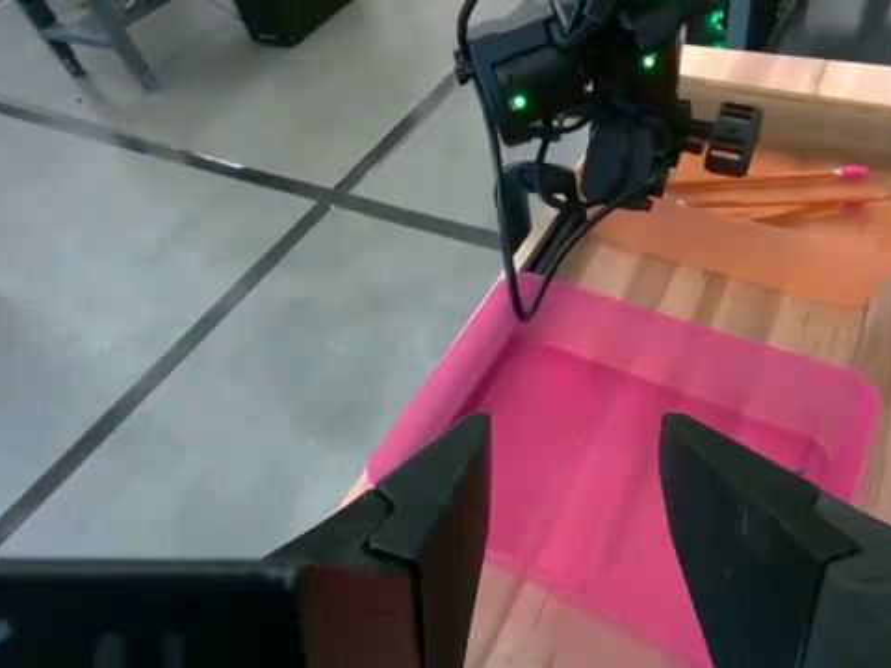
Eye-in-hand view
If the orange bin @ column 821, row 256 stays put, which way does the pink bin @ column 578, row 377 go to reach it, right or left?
right
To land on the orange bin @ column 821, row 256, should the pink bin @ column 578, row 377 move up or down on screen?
up
